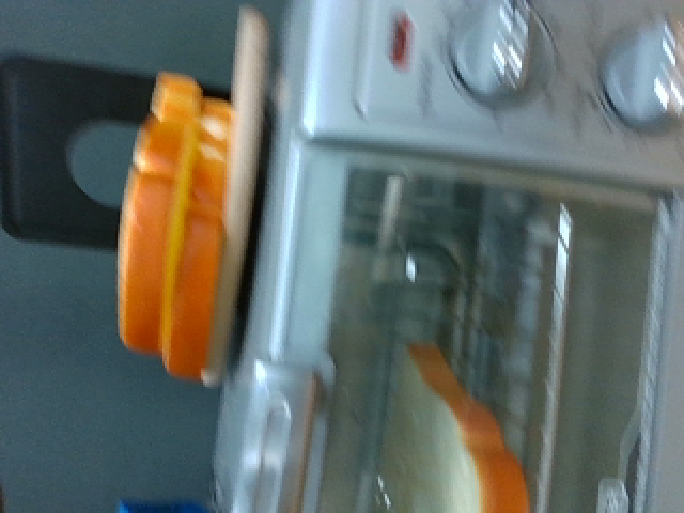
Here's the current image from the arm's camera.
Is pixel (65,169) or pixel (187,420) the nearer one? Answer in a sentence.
Of pixel (65,169) and pixel (187,420), nearest the camera position is pixel (65,169).
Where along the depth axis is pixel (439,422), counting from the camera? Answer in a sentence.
The z-distance from the camera to pixel (439,422) is 31.0 cm.
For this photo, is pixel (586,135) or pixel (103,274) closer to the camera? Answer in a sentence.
For pixel (586,135) versus pixel (103,274), closer to the camera is pixel (586,135).
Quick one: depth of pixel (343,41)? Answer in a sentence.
The range from the camera to pixel (343,41) is 25.9 cm.
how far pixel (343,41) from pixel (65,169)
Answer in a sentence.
The estimated distance from pixel (65,169) to pixel (343,41) is 23.4 cm.
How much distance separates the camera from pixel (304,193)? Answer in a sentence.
The depth at pixel (304,193) is 26.0 cm.
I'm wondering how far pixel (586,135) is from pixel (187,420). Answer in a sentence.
From pixel (187,420) to pixel (586,135) it is 46.5 cm.
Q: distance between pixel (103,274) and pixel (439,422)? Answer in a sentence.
From pixel (103,274) to pixel (439,422) it is 35.3 cm.
